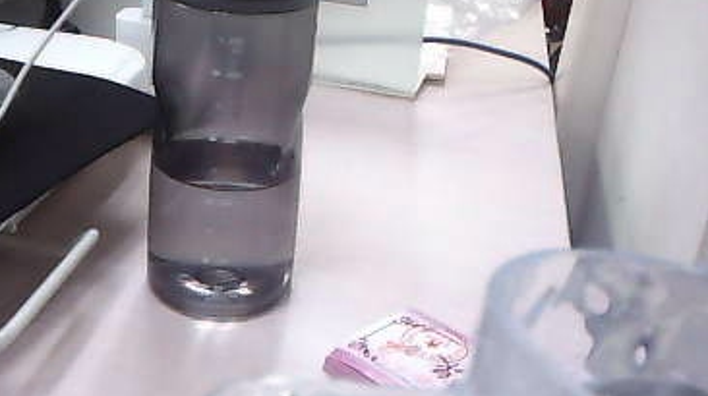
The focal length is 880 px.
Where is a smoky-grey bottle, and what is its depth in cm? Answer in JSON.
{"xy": [231, 107], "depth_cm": 36.2}
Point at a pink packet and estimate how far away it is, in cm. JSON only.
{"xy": [401, 346], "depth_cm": 38.0}
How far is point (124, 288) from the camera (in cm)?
41.8
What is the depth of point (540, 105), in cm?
68.9
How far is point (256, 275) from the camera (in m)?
0.397
